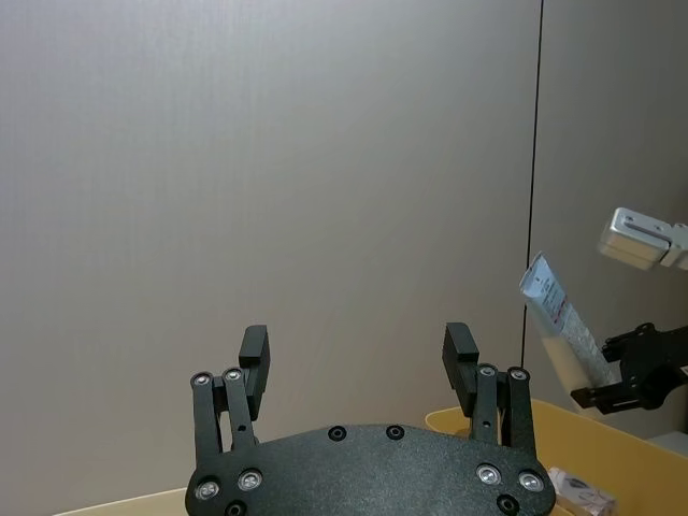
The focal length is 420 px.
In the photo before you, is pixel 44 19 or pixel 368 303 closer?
pixel 44 19

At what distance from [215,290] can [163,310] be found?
0.049m

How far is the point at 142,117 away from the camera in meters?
0.367

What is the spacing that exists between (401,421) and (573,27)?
1.936 ft

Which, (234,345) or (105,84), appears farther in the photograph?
(234,345)

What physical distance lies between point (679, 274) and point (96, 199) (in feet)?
3.003

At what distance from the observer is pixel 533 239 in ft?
1.940

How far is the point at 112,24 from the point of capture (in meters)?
0.353

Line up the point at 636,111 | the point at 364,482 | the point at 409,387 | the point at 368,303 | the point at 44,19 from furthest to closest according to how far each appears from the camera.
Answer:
1. the point at 636,111
2. the point at 409,387
3. the point at 368,303
4. the point at 44,19
5. the point at 364,482

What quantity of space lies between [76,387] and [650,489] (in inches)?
23.20

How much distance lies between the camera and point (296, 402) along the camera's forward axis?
17.63 inches

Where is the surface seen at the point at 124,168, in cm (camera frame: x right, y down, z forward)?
(-18.9, -7.9, 36.3)

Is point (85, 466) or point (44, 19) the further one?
point (85, 466)

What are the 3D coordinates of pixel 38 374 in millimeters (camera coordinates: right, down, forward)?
(-251, 95, 345)

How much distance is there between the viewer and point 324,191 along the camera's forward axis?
447 millimetres

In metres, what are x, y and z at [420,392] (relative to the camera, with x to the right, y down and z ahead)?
(0.096, 0.164, 0.521)

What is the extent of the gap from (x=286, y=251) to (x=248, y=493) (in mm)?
331

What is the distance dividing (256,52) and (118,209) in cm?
19.7

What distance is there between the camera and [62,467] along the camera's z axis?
1.170 ft

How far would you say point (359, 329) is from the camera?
1.565 feet

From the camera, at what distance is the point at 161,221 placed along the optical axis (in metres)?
0.379

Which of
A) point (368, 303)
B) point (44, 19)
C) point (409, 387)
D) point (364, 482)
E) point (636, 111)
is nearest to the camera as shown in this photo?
point (364, 482)

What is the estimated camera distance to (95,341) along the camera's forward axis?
0.362 m
